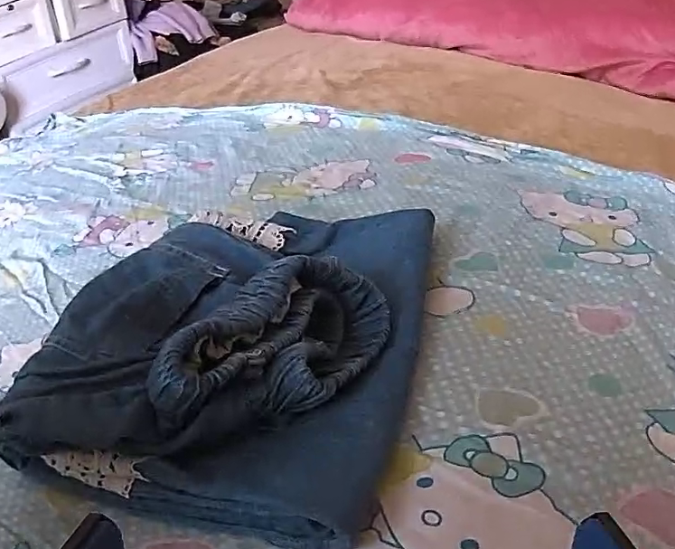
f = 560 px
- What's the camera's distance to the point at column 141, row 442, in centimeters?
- It's roughly 21.3 cm from the lens.
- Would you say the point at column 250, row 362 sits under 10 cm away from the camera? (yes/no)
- no
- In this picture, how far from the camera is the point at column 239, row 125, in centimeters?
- Somewhere near 67.1 cm.
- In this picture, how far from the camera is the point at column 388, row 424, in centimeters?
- Its depth is about 22.8 cm.
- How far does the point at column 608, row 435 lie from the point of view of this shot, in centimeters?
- The point at column 608, row 435 sits about 22.2 cm away.
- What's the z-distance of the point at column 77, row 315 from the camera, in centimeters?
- It's about 27.0 cm away.
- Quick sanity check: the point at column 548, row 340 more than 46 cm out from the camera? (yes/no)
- no
